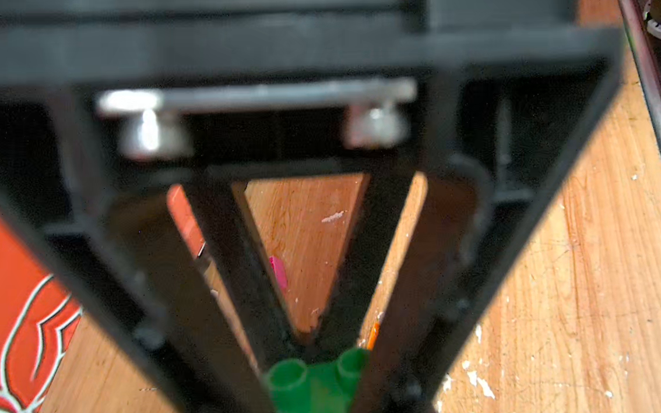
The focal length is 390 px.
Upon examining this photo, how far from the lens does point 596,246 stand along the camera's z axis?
29.8 centimetres

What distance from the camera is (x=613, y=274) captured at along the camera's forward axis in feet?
0.933

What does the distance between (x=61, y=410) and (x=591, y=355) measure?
597mm

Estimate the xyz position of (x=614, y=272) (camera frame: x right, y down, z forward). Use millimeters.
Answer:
(204, 44, 285)

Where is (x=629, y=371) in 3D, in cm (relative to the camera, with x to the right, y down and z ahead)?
(19.2, 9.8, 25.8)

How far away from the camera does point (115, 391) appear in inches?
19.14

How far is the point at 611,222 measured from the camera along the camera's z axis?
0.300 metres

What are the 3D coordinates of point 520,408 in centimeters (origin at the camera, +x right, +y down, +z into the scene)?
(13.1, 12.9, 27.9)

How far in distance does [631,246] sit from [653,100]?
0.131 meters

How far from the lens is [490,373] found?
297mm

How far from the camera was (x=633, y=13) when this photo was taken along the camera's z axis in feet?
1.209

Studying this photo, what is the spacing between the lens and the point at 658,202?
28.9cm

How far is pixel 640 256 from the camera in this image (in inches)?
11.07

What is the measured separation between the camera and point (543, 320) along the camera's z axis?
0.295 metres
